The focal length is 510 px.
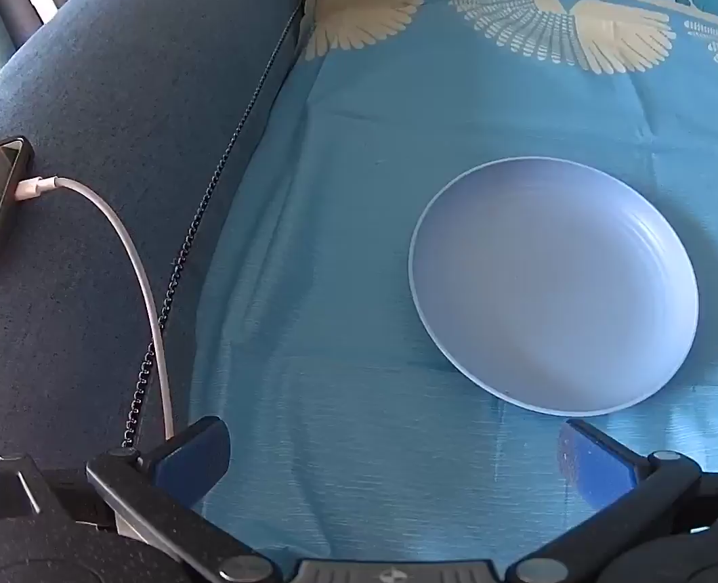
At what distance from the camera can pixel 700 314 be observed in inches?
11.73

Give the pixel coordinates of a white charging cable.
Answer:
[134,257]

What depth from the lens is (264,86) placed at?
1.406 ft

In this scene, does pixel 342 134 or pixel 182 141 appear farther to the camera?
pixel 342 134

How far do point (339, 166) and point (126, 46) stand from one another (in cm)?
18.9

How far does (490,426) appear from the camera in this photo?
0.280 m

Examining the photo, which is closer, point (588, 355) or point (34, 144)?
point (34, 144)

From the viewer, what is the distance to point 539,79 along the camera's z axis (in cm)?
43.0

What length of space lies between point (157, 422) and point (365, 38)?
1.396 ft

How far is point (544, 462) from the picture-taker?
265mm

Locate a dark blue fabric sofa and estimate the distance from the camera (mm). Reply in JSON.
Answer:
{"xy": [94, 133], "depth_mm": 254}

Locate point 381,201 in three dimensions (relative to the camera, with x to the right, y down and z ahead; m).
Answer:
(0.016, -0.067, 0.370)

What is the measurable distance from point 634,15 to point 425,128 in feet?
1.077

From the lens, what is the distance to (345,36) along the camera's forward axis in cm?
49.6

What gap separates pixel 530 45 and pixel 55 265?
0.468 meters

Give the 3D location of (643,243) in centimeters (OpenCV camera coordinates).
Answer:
(20.3, -3.6, 32.1)

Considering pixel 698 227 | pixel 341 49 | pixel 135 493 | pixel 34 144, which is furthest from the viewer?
pixel 341 49

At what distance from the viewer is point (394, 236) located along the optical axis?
355mm

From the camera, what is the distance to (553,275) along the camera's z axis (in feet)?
1.046
